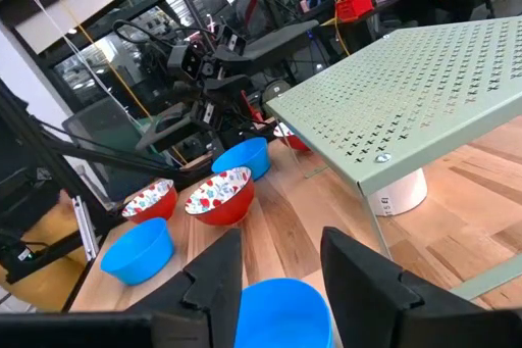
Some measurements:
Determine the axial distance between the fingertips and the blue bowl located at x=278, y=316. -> About 0.142 meters.
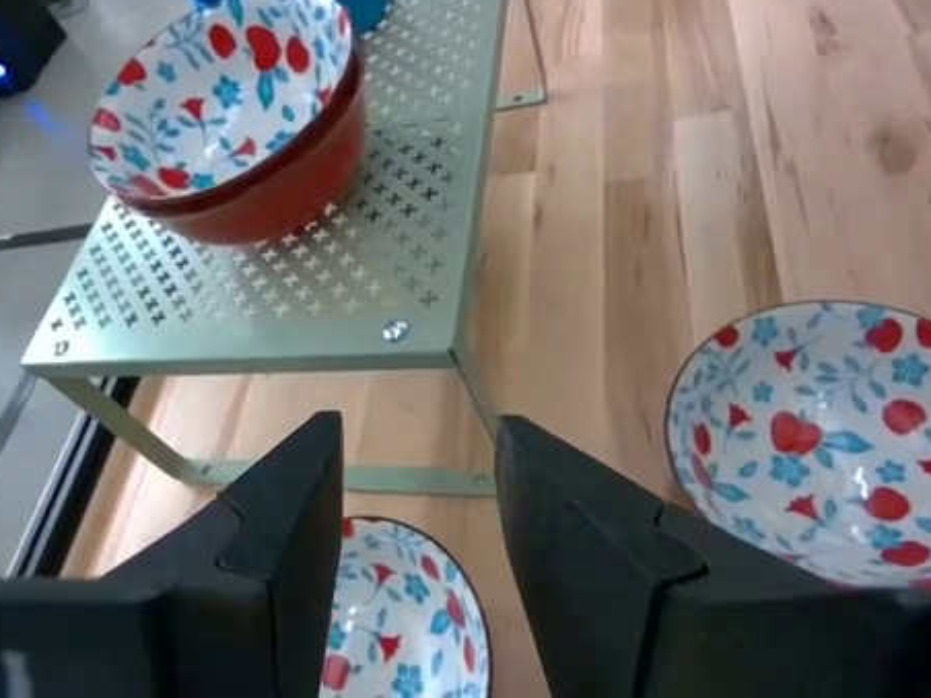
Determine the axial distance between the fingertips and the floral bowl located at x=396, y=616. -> About 0.145 meters.
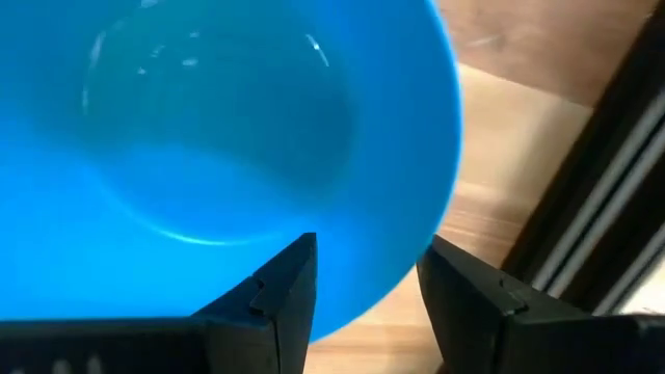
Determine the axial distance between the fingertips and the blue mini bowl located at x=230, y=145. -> About 0.036 meters.
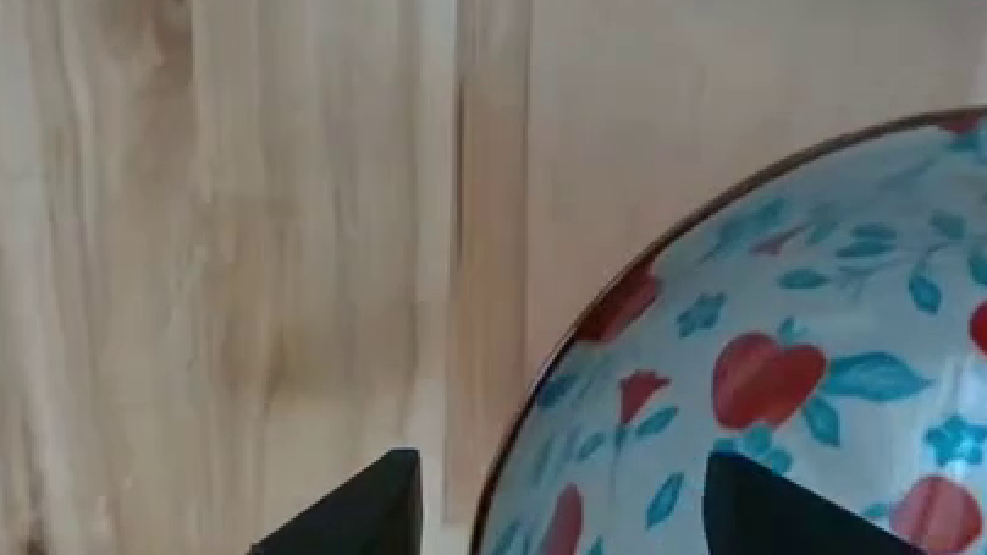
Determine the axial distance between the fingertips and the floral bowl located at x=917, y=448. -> About 0.040 meters.
